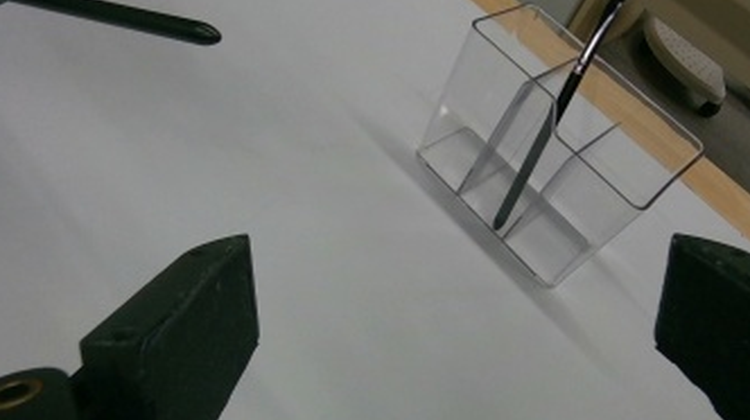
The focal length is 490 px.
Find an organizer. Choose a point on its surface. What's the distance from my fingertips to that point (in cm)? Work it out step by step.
Where the fingertips would meet: at (450, 265), depth: about 11.2 cm
Organizer: at (622, 150), depth: about 28.0 cm
Ahead = object depth - fingertip depth = 28.0 - 11.2 = 16.8 cm
Right of the fingertips: about 11.2 cm
Down from the fingertips: about -5.3 cm
Straight-line distance = sqrt(ahead^2 + right^2 + down^2) = sqrt(16.8^2 + 11.2^2 + (-5.3)^2) = 20.9 cm
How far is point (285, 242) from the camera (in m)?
0.264
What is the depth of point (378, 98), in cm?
35.0
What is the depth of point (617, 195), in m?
0.235
